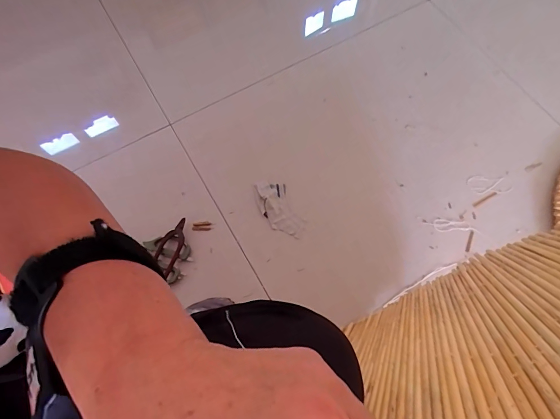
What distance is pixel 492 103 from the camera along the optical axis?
89.7 cm

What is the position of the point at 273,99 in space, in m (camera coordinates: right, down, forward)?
(-0.018, -0.331, 1.035)

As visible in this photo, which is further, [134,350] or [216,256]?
[216,256]

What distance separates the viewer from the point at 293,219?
2.522ft

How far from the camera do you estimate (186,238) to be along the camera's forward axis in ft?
2.54

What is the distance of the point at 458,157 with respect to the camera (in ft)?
2.71

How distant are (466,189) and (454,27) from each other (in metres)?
0.54

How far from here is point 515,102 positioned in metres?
0.90

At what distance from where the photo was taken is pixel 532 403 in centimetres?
21.0

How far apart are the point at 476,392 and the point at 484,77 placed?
0.94m

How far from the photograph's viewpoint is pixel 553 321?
0.27 m

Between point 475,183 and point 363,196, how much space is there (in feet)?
0.87

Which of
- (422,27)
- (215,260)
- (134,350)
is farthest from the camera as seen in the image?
(422,27)

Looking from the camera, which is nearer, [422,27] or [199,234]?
[199,234]

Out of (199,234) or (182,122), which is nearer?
(199,234)

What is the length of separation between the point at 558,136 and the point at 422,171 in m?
0.36

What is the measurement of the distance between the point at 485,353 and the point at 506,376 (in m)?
0.04

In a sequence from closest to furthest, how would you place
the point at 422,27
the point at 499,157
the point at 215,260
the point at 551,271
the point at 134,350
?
1. the point at 134,350
2. the point at 551,271
3. the point at 215,260
4. the point at 499,157
5. the point at 422,27

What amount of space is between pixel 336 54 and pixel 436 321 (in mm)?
882

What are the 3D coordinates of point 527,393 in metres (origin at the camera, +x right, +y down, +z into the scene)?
(0.158, 0.118, 0.219)

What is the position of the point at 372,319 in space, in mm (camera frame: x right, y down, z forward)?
(166, 197, 613)

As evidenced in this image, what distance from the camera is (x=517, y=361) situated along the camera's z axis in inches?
10.05

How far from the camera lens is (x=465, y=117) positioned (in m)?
0.88
